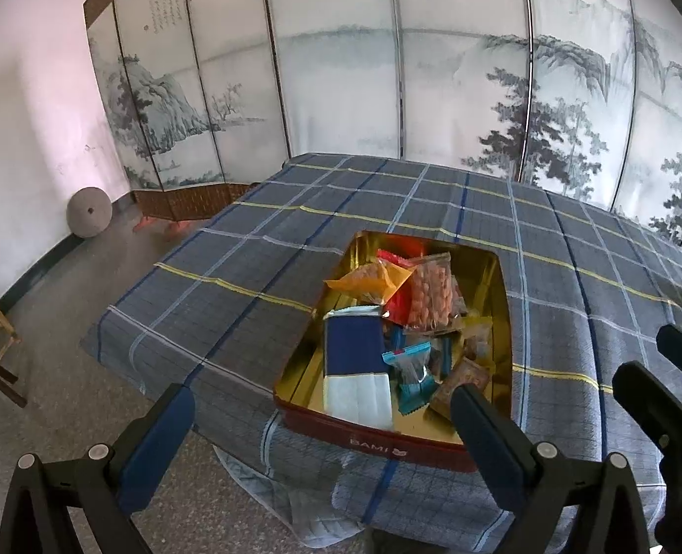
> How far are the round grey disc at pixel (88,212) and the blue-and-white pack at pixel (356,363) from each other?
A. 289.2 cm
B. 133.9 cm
A
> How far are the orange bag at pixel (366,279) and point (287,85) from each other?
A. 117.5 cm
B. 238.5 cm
A
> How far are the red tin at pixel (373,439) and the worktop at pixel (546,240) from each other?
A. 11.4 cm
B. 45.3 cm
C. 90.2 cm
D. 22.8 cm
B
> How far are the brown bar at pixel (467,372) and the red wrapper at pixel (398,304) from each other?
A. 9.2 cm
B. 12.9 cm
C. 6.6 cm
A
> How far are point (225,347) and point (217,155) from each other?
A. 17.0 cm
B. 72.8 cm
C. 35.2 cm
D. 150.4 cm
D
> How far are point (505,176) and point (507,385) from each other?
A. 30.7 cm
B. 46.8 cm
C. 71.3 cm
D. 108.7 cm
D
